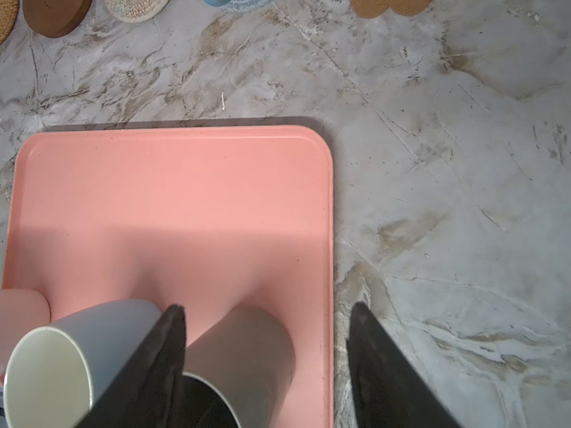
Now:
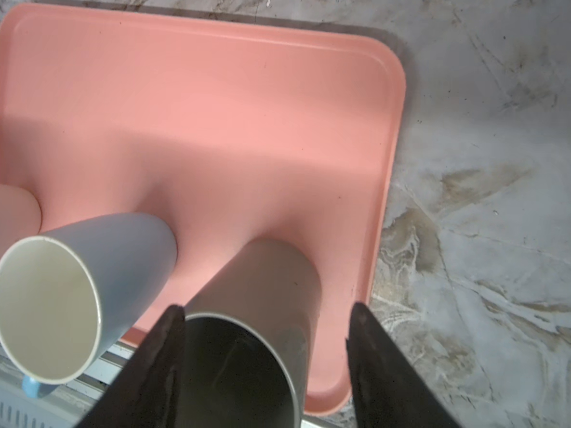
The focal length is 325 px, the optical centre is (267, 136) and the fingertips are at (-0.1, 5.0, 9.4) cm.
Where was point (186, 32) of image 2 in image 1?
[162, 138]
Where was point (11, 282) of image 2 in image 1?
[20, 373]
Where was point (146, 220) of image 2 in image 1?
[138, 305]
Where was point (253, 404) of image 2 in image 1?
out of view
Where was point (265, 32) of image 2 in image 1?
[223, 131]
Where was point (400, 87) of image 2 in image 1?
[329, 160]
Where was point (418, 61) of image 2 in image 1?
[341, 137]
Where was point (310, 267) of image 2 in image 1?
[281, 329]
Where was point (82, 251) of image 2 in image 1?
[80, 338]
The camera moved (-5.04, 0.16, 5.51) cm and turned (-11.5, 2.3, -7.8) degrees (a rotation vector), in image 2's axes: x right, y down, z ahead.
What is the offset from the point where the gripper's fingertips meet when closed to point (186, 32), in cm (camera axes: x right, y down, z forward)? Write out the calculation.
Match in image 1: (162, 138)
Lens distortion: small
Corrected for the turn = (162, 138) rotated by (11.5, -2.3, 7.8) degrees = (150, 56)
Shift in x = 150 − 186 = -36 px
Pixels from centre = 150 − 267 = -117 px
Depth = (focal length × move right − pixels from centre × move ahead) / shift = (325 × (-5.04) − (-117) × 5.51) / (-36) = (-1638 − (-644.67)) / (-36) = -993.33 / (-36) = 27.6 cm
Right of the camera ≈ -6.9 cm
Down from the camera ≈ -8.3 cm
Offset = (right, down, depth) − fingertips = (-6.9, -8.3, 27.6) − (-0.1, 5.0, 9.4) = (-6.8, -13.3, 18.2) cm
Between the fingers? no
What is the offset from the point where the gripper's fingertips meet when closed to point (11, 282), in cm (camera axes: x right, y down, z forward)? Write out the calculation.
Match in image 1: (20, 373)
Lens distortion: small, but non-square pixels can throw off triangulation
Estimated depth ≈ 21.1 cm
Right of the camera ≈ -16.7 cm
Down from the camera ≈ 8.9 cm
Offset = (right, down, depth) − fingertips = (-16.7, 8.9, 21.1) − (-0.1, 5.0, 9.4) = (-16.6, 3.9, 11.7) cm
Between the fingers? no
